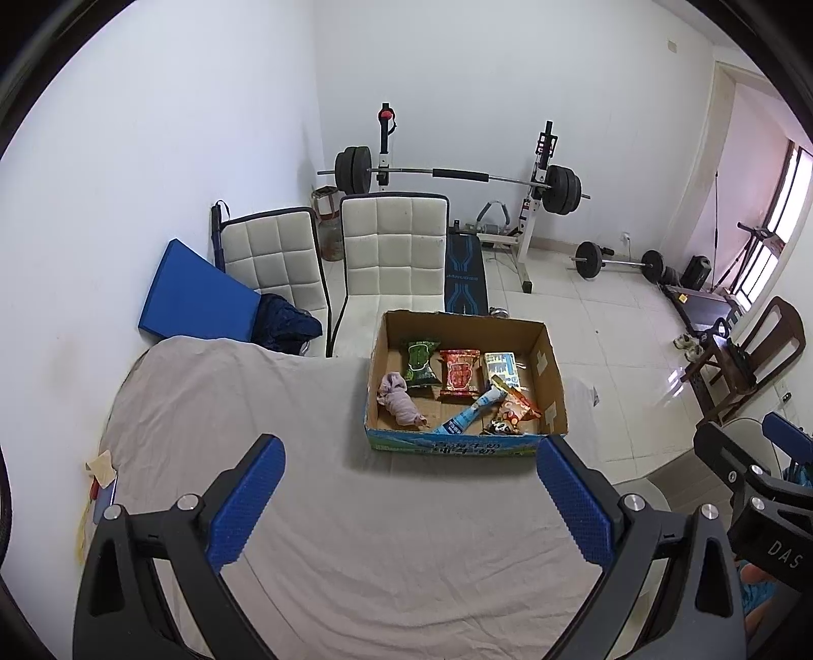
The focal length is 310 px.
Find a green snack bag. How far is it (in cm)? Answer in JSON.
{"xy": [419, 374], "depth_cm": 59.0}
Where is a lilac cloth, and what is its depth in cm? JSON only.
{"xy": [394, 397], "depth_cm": 54.1}
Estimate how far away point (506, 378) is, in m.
0.571
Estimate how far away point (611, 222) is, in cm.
202.3
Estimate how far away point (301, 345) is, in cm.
104.5
